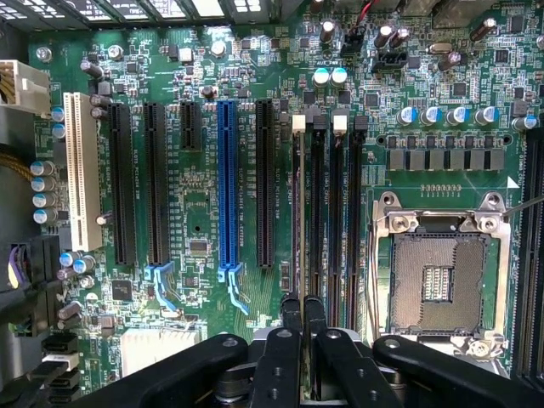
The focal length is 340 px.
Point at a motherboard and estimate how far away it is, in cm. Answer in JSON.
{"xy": [331, 153], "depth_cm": 18.1}
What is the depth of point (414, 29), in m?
0.176
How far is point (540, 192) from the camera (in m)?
0.175
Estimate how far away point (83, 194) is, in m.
0.180
